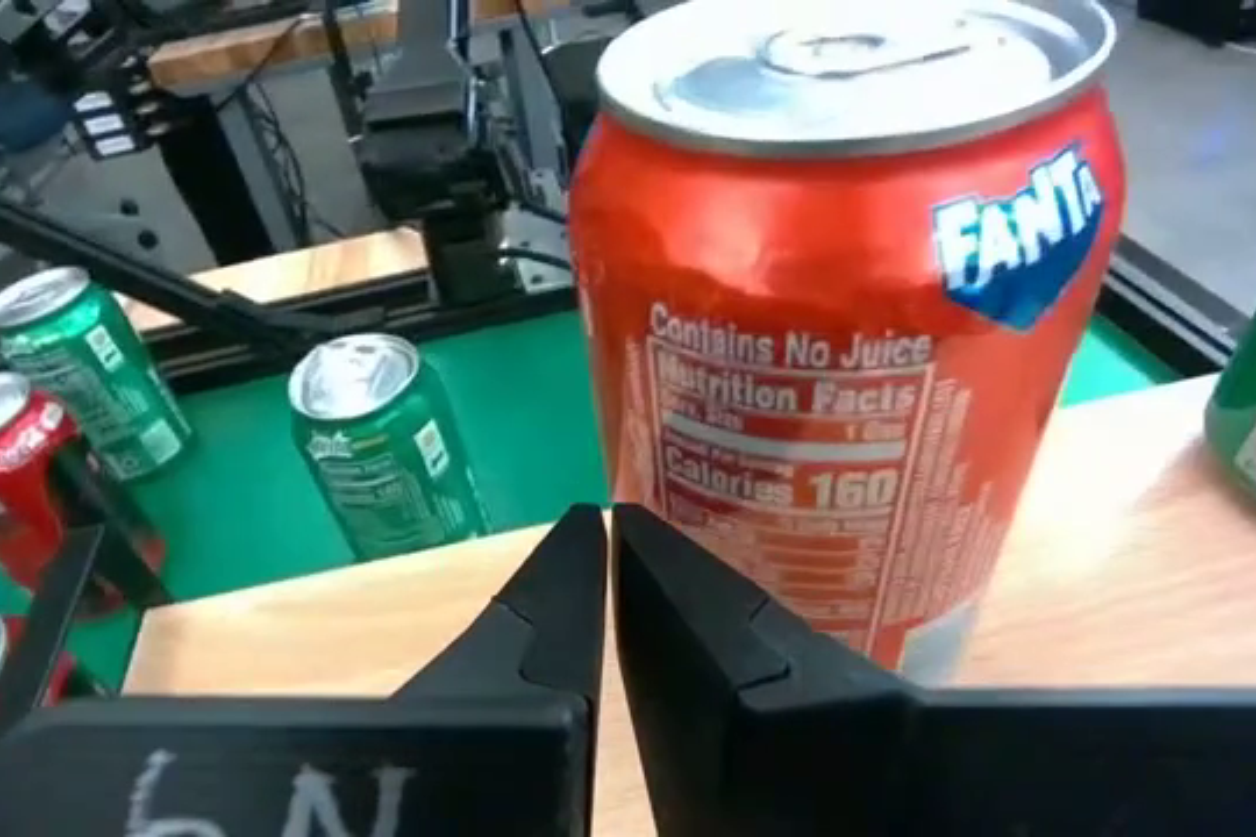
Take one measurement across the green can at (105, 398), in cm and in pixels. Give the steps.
Real span ≈ 12.6 cm
Edge pixels: (25, 279), (153, 470)
Span in pixels = √((153 − 25)² + (470 − 279)²) = 230 px
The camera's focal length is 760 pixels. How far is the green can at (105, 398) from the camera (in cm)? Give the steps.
Depth = focal length × real span ÷ span in pixels = 760 × 12.6 ÷ 230 = 41.6 cm
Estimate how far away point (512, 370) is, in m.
0.488
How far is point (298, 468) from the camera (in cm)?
45.2
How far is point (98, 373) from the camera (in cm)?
41.0
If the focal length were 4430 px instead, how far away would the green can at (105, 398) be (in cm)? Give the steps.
Depth = focal length × real span ÷ span in pixels = 4430 × 12.6 ÷ 230 = 242.7 cm
